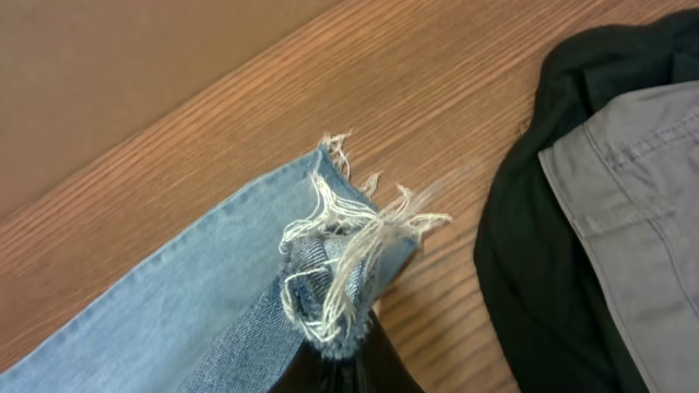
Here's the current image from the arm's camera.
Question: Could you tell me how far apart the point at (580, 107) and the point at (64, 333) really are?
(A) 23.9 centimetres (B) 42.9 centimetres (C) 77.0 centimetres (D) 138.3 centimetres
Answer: B

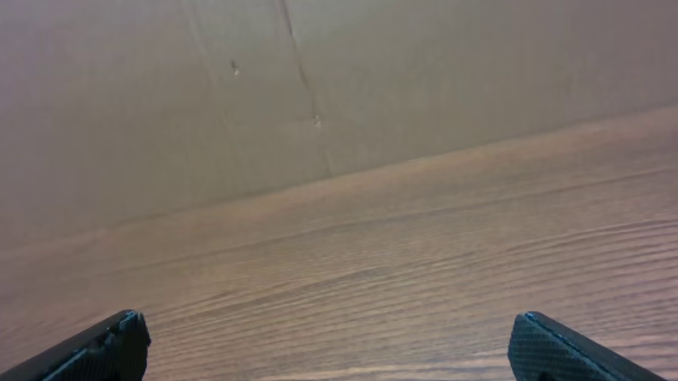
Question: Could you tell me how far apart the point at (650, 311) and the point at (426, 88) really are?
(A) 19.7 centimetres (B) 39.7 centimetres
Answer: B

